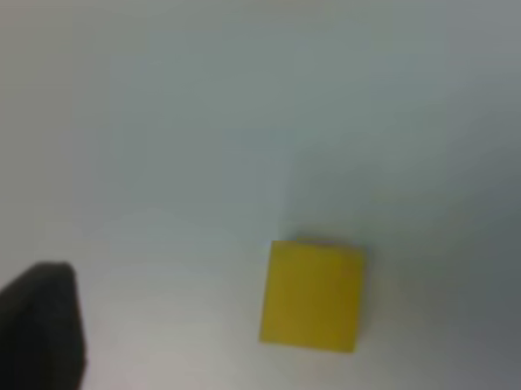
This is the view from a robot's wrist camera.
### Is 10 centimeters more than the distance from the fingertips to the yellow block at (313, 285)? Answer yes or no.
No.

